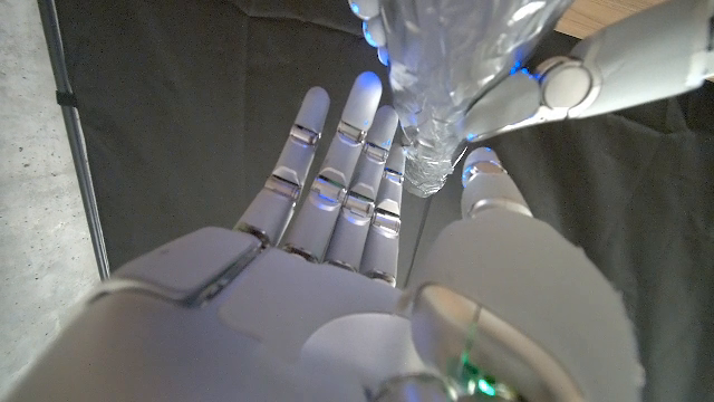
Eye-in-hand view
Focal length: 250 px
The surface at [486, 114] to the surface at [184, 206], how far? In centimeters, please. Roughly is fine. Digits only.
62
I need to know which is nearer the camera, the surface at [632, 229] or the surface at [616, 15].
surface at [616, 15]
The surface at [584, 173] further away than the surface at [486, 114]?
Yes.
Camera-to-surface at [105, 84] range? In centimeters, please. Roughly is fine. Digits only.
47
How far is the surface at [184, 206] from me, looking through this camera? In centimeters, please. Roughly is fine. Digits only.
54
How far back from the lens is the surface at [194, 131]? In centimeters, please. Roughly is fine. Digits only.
48
